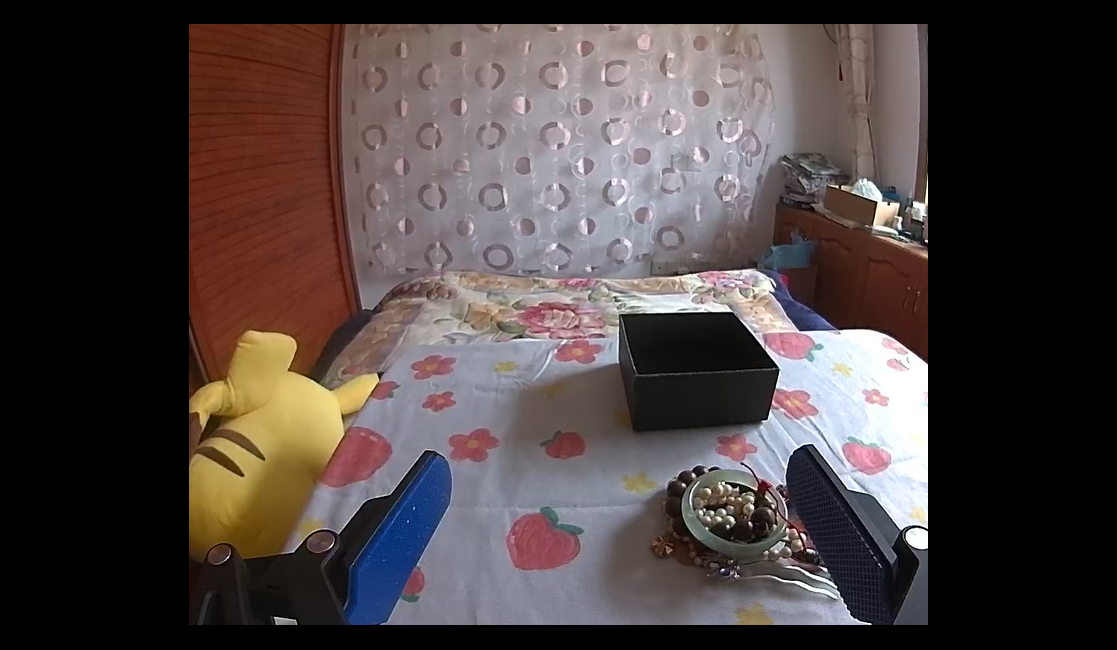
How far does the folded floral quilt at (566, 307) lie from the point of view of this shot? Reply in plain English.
Roughly 1.22 m.
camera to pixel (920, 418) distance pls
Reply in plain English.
Roughly 0.28 m from the viewpoint.
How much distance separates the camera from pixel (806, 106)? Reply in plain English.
It's about 1.61 m away.
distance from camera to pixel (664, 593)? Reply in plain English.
Pixel (664, 593) sits about 0.19 m away.
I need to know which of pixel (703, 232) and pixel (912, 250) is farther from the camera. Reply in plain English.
Pixel (703, 232) is the farther one.
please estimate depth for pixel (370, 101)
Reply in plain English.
It's about 1.63 m away.
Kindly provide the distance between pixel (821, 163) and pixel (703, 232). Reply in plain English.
Looks like 0.72 m.
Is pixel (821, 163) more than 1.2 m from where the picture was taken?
Yes.
